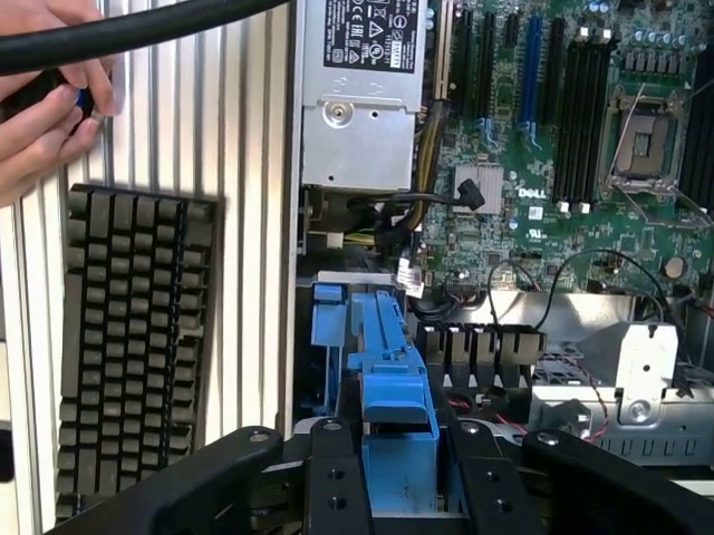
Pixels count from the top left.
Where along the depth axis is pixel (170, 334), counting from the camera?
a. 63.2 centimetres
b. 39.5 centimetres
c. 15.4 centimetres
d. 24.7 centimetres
b.
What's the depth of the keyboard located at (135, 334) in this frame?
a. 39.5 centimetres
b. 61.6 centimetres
a.
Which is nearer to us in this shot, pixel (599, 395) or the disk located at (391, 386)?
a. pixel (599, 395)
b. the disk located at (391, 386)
b.
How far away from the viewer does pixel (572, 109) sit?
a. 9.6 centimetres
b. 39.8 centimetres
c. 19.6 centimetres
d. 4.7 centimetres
b.
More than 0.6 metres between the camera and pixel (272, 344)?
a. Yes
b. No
b.
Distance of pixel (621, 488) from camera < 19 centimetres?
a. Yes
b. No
a.
